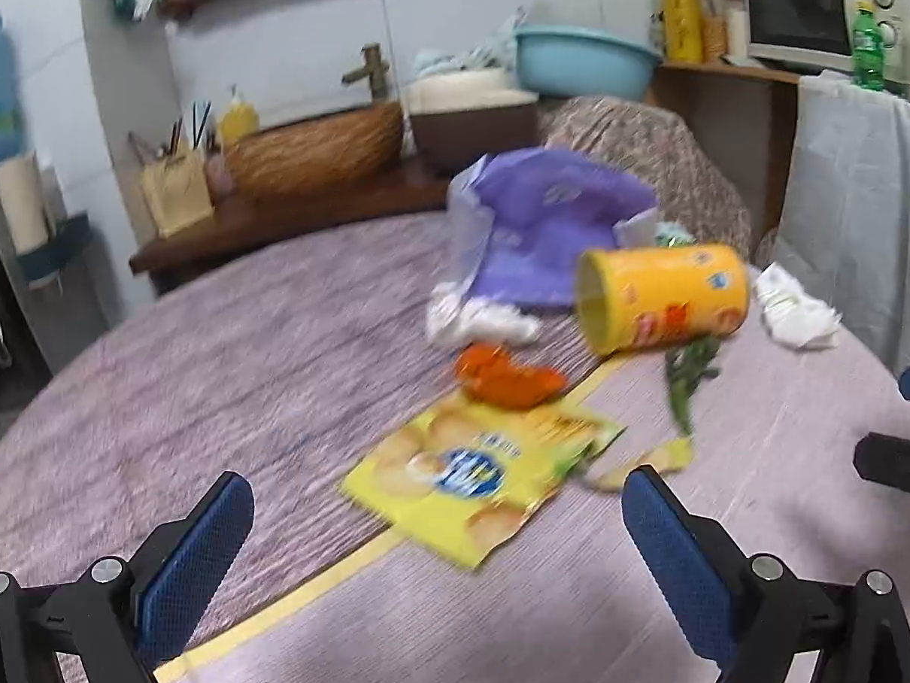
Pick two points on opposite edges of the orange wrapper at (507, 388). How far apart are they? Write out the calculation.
Physical size ≈ 2.9 cm
Edge pixels: (502, 409), (515, 361)
Apparent size = √((515 − 502)² + (409 − 361)²) = 50 px
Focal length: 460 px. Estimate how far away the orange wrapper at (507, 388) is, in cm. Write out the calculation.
Depth = focal length × physical size ÷ apparent size = 460 × 2.9 ÷ 50 = 26.7 cm
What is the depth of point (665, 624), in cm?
14.7
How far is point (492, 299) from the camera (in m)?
0.324
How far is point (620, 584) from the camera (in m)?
0.169
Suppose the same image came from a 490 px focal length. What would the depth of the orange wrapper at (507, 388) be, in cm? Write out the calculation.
Depth = focal length × physical size ÷ apparent size = 490 × 2.9 ÷ 50 = 28.4 cm
